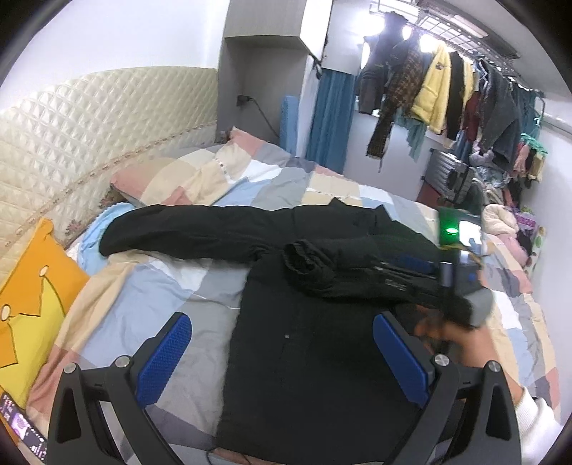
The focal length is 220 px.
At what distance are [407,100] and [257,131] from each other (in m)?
1.096

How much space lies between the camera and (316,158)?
2.207 meters

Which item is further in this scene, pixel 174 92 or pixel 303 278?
pixel 174 92

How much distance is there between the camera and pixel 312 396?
0.829 feet

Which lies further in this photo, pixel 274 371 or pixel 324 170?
pixel 324 170

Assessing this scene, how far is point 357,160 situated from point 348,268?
2230 mm

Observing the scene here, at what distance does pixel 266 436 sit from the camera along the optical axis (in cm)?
20.5

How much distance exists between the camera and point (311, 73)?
125.2cm

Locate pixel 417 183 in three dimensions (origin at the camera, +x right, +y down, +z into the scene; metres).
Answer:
(1.594, -0.785, 2.185)

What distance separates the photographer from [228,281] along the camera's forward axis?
0.442m

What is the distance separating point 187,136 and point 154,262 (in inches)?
31.18

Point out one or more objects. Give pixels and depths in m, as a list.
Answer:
- black padded jacket [315,357]: 0.304 m

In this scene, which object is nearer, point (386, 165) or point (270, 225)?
point (270, 225)

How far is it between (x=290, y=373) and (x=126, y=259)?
0.439 meters

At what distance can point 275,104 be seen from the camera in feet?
4.364

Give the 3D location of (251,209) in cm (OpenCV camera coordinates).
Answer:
(-8.0, -10.4, 55.6)

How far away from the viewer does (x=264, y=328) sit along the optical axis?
1.066 ft

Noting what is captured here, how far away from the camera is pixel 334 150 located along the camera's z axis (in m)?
2.140
